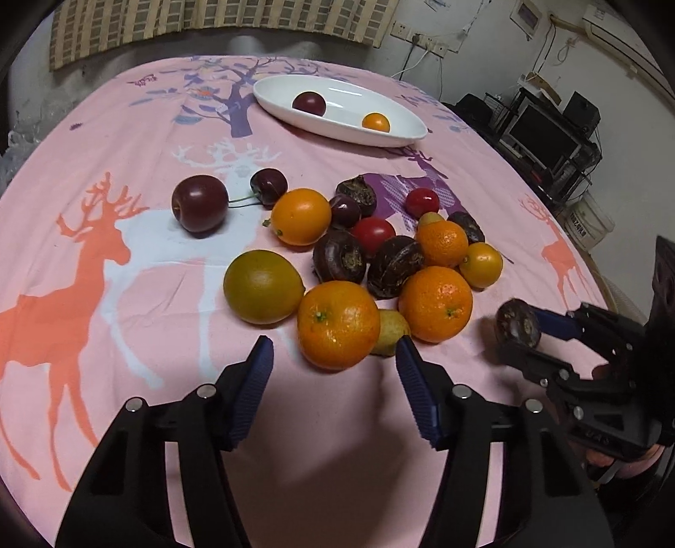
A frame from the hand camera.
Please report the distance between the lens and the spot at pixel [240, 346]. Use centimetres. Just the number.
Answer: 12.5
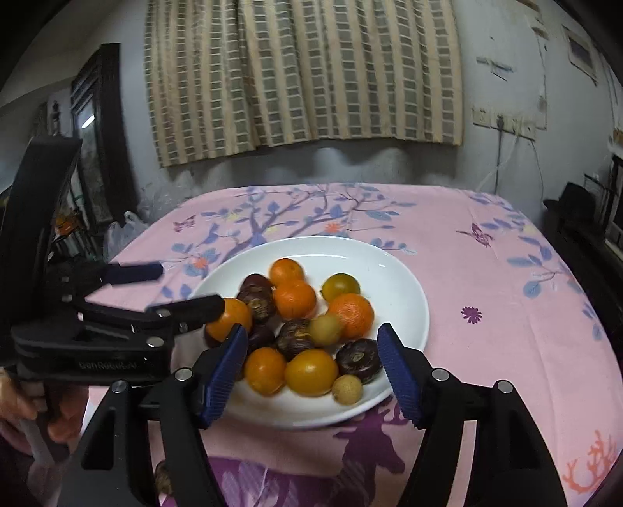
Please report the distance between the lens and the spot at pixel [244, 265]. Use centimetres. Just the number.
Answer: 31.2
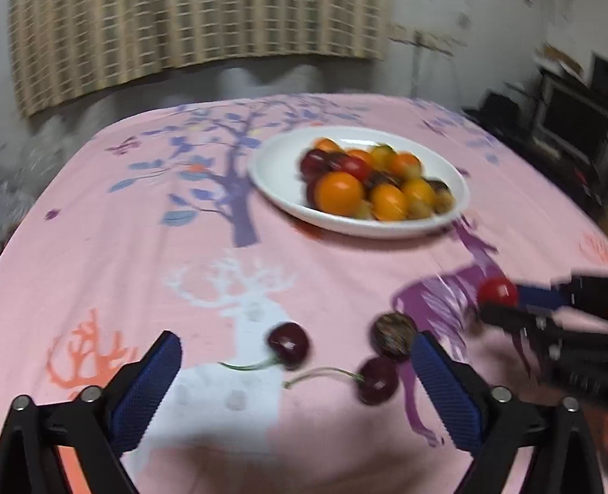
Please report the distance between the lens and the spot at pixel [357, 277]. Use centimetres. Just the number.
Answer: 22.9
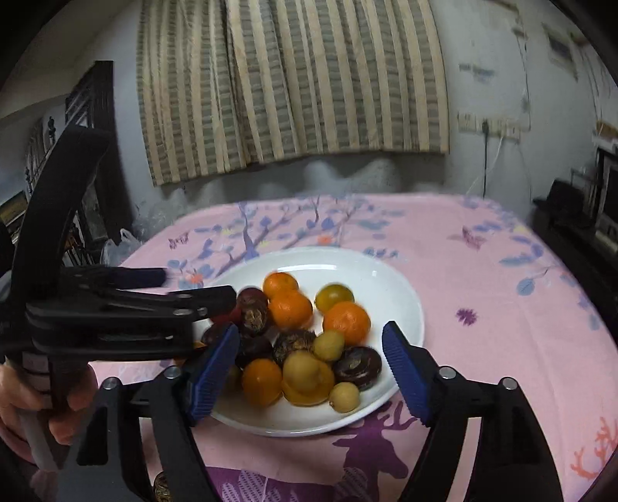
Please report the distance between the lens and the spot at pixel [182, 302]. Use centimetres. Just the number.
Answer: 10.9
